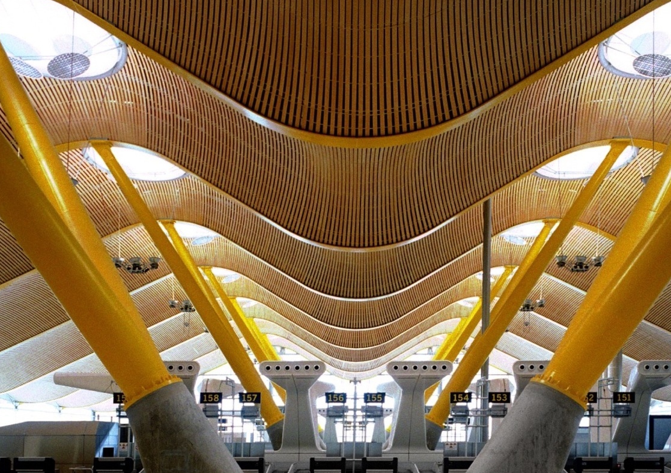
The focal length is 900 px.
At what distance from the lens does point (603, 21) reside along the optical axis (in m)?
15.6

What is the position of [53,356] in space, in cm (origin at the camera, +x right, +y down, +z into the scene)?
(-1558, 662, 4977)

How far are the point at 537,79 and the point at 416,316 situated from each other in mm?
36633

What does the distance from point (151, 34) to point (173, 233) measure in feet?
56.8

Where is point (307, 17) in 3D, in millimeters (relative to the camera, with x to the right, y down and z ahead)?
(-474, -3784, 15565)

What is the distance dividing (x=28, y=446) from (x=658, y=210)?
19070 mm

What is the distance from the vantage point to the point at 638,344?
161 ft

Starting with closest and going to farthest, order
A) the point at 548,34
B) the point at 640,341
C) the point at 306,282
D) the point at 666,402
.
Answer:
the point at 548,34 < the point at 306,282 < the point at 640,341 < the point at 666,402

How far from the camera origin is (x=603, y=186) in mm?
31119

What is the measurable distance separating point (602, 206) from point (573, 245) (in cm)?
747

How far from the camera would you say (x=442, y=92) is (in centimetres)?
1726

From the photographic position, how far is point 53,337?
153ft

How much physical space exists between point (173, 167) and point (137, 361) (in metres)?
20.2

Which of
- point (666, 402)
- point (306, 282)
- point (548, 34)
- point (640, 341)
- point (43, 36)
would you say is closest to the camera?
point (548, 34)

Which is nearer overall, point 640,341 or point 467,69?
point 467,69

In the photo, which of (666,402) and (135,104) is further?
(666,402)

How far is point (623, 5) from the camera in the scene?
15351 mm

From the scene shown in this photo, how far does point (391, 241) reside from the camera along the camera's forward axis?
27621 mm

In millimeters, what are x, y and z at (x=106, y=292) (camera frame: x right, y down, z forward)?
(-2780, 675, 10931)

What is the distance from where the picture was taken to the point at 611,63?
72.3 ft

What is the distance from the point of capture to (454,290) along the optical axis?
49971 mm

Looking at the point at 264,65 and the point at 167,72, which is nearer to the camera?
the point at 264,65

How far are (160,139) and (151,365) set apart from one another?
1416 cm
